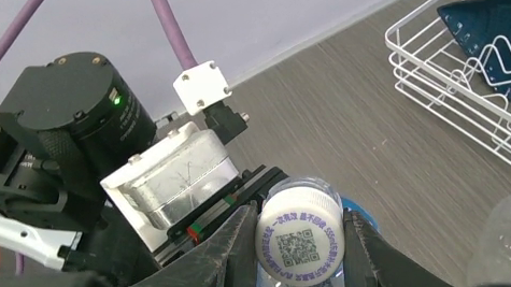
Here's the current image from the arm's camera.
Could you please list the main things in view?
A robot arm, dark gripper fingers, a capped container, a white wire rack and a grey surface.
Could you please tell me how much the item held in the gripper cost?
Sorry, the photo can't show that.
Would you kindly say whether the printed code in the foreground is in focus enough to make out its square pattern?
Yes, the square pattern is reasonably clear, though its fine details are soft.
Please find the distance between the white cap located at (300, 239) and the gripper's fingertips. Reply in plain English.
From the fingertips, the distance to the white cap located at (300, 239) comes to 1.9 centimetres.
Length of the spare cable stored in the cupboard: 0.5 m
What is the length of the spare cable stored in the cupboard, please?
It is 0.5 m.
